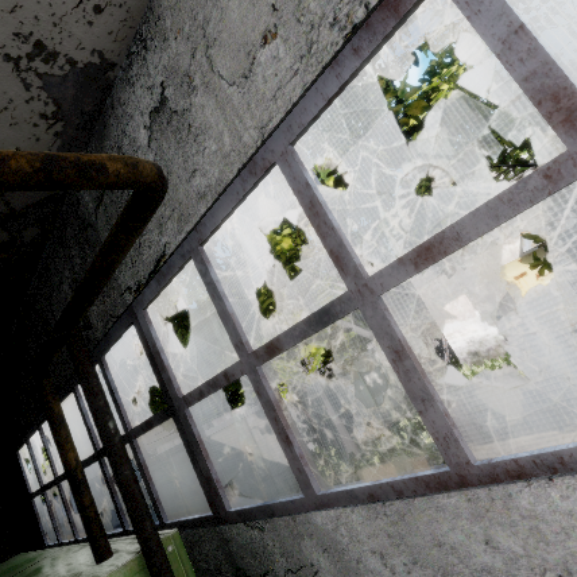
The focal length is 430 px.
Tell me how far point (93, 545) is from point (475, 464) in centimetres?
258

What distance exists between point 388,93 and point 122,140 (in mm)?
3043

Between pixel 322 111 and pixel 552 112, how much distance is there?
4.07ft

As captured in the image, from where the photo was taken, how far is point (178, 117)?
359 centimetres

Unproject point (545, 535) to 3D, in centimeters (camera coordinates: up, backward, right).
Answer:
(-123, -232, 125)

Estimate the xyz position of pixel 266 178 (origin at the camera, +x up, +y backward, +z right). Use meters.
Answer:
(0.82, -3.24, -0.19)

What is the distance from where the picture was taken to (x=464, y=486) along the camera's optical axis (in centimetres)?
259

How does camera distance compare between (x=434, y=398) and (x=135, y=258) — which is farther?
(x=135, y=258)

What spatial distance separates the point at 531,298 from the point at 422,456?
1160cm

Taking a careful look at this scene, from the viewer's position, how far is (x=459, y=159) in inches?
256

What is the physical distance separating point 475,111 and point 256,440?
13.1 metres

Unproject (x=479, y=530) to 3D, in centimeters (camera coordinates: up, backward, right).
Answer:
(-134, -253, 103)

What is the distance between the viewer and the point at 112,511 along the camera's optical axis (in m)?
14.6

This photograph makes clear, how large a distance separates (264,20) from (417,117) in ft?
9.31

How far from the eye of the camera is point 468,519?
2.56 meters

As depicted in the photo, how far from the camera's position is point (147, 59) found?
373 cm

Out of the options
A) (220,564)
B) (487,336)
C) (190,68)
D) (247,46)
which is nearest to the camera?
(247,46)

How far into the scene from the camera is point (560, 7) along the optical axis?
5957 mm

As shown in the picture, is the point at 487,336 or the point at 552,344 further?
the point at 487,336

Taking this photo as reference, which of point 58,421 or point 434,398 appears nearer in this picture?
point 434,398

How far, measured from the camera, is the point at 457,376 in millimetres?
24109

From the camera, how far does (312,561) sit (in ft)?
11.3

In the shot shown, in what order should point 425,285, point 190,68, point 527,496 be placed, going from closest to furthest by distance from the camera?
1. point 527,496
2. point 190,68
3. point 425,285
